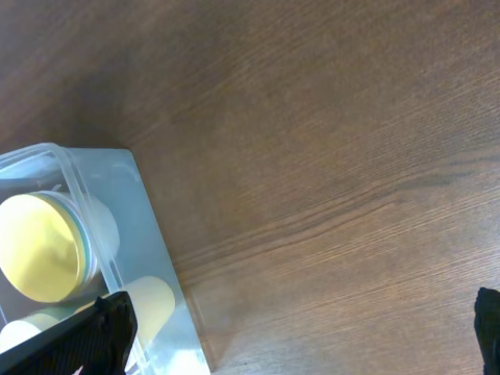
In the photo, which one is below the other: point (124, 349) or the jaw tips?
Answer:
point (124, 349)
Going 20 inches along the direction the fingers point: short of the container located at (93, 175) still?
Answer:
no
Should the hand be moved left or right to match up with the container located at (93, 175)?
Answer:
left
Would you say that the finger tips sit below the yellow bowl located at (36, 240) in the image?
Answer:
yes
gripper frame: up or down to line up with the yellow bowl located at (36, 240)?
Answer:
down
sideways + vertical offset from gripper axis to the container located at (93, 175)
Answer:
7.6 inches left / 2.0 inches down
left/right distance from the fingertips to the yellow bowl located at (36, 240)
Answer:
11.0 inches left
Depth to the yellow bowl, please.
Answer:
14.0 inches
